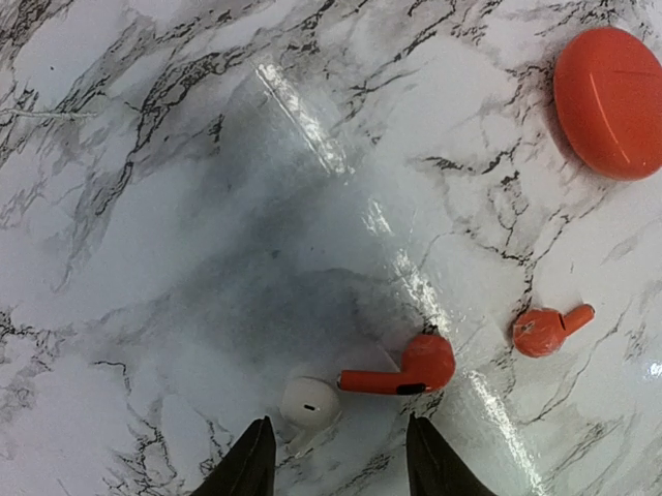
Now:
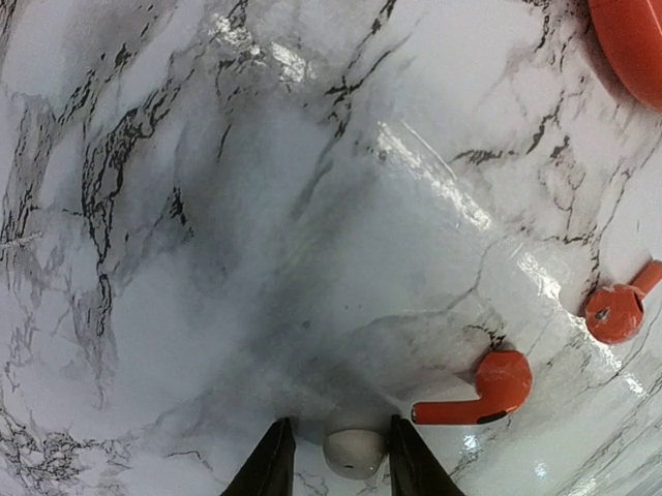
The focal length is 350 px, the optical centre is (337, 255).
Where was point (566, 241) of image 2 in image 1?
[503, 255]
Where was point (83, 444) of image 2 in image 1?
[18, 330]
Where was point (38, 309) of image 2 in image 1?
[54, 177]
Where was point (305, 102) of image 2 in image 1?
[334, 89]
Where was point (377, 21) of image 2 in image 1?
[399, 54]
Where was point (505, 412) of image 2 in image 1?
[424, 388]
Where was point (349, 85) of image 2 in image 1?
[367, 87]
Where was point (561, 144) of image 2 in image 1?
[511, 175]
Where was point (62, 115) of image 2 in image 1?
[161, 37]
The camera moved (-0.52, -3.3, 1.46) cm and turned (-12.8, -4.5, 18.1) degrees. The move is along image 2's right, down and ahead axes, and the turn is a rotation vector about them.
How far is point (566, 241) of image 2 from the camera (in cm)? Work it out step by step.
Same point in image 1: (503, 255)
Lens distortion: too large to triangulate
Depth by eye: about 7.3 cm
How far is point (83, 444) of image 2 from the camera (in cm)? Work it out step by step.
Same point in image 1: (18, 330)
Lens distortion: too large to triangulate
Depth by eye: about 10.3 cm
